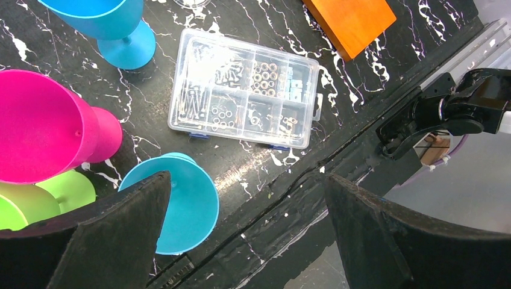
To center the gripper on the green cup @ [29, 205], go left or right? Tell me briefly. Going by the photo, left.
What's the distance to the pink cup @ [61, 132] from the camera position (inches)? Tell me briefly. Roughly 11.1 inches from the viewpoint.
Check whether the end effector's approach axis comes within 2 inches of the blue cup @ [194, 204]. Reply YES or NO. NO
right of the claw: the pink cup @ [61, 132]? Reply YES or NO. NO
